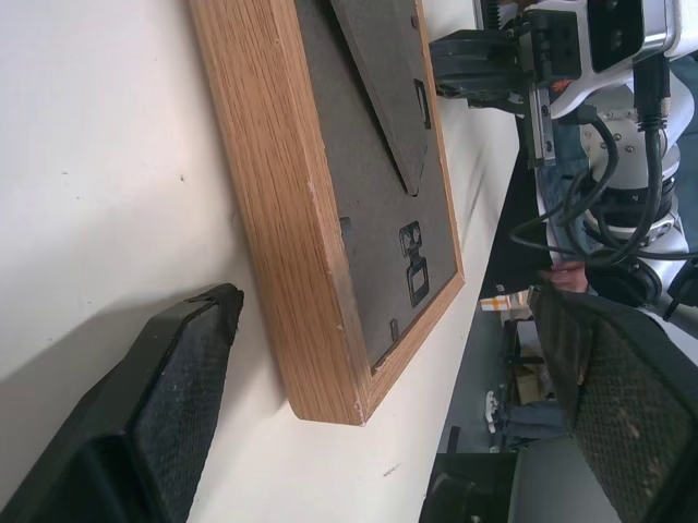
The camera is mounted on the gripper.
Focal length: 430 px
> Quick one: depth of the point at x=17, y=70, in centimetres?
6.9 centimetres
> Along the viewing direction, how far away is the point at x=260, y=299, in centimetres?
11.6 centimetres
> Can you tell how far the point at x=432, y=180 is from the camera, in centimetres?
18.4 centimetres
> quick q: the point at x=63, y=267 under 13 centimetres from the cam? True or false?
True
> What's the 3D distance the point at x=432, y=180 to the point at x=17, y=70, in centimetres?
14.5 centimetres
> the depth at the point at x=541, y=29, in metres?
0.219 metres
